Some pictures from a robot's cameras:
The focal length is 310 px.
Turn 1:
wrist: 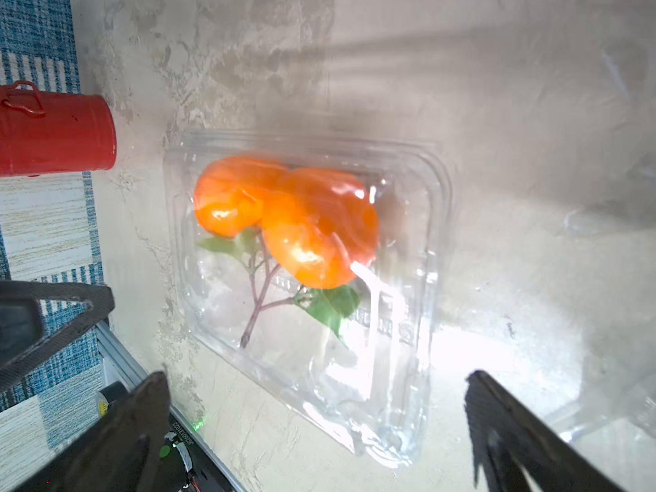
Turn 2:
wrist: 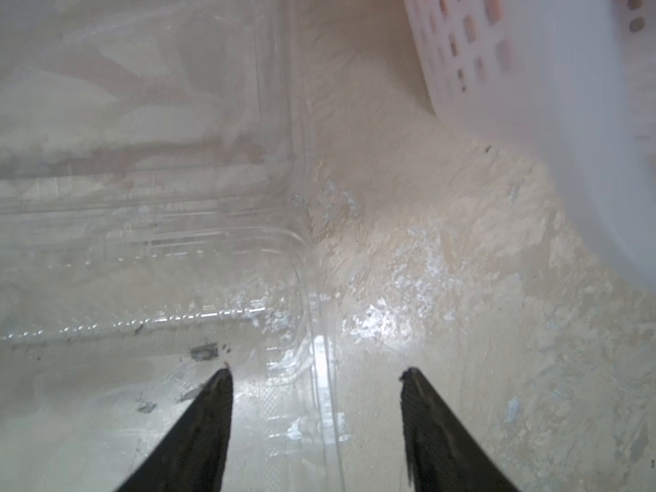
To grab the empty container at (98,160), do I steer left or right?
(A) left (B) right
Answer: (A)
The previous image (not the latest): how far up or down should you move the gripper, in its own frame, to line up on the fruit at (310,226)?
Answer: 1.2 centimetres up.
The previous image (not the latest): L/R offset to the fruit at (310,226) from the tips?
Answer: 0.5 centimetres left.
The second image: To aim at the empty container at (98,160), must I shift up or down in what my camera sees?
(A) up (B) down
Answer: (A)
